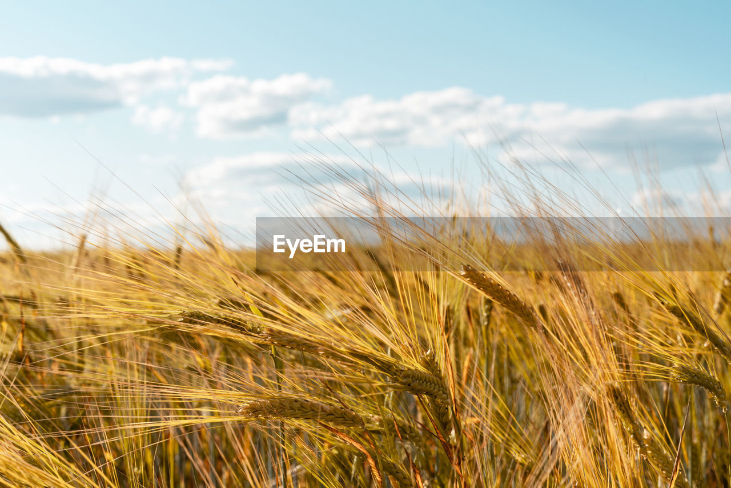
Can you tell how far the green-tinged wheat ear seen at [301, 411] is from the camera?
45 cm
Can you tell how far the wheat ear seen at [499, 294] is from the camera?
52 cm
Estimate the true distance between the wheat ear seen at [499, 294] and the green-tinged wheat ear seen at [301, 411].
18 cm
